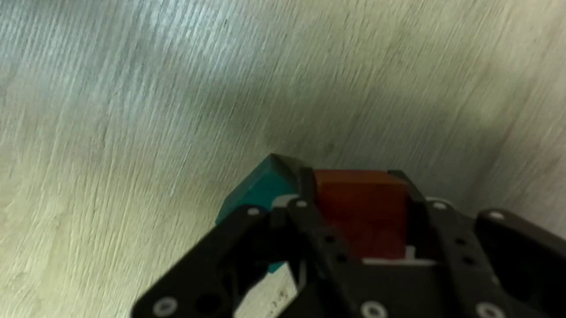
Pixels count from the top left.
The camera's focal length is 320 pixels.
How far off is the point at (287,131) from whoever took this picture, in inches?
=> 9 in
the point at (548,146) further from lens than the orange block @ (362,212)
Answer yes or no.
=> Yes
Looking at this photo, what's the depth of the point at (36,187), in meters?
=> 0.24 m
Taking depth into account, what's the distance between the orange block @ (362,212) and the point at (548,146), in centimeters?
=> 20 cm
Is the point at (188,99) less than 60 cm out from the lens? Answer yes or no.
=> Yes
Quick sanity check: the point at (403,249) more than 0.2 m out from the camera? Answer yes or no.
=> No
